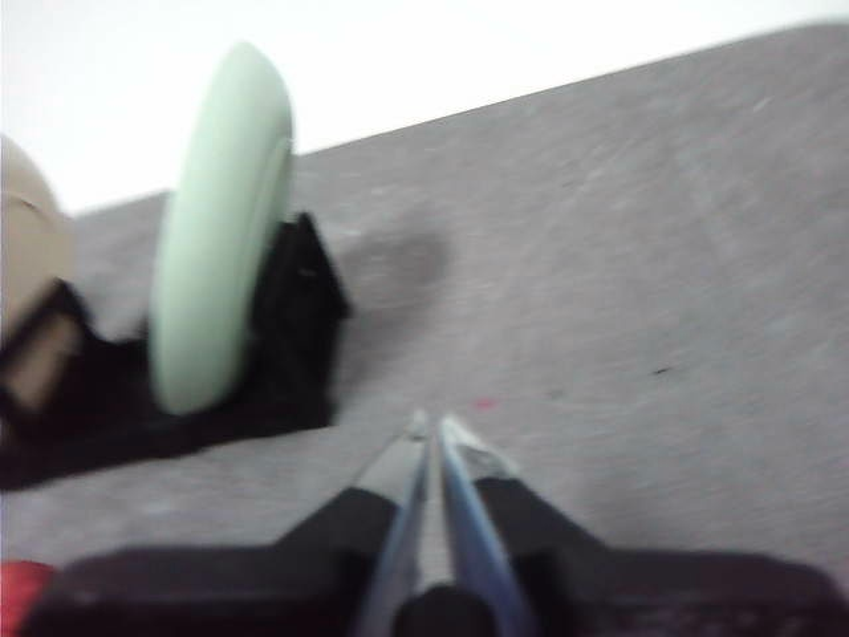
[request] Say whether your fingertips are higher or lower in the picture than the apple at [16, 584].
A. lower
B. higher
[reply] B
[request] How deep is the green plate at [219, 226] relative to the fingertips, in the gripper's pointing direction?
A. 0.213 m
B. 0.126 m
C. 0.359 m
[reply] B
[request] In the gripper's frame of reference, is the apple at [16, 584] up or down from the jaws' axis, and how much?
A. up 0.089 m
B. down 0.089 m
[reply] B
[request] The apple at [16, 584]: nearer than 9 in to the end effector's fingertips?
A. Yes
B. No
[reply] A
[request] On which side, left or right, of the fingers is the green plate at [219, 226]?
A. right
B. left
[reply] B
